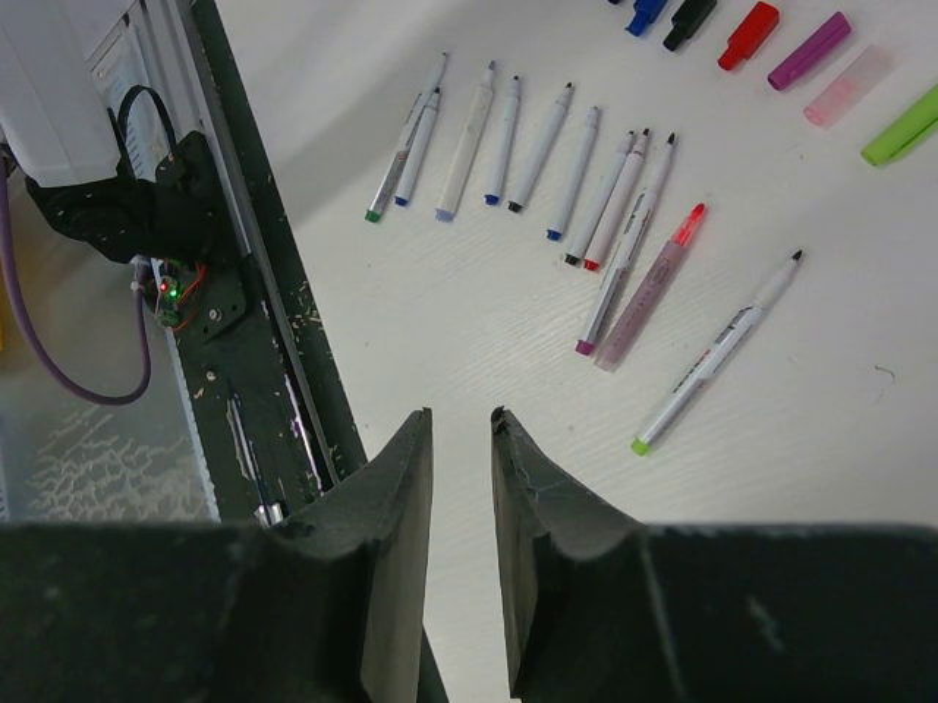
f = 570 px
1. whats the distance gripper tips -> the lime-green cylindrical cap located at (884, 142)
262 mm
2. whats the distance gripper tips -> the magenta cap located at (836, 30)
288 mm
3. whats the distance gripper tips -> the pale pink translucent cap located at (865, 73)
284 mm
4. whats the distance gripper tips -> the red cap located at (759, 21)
288 mm
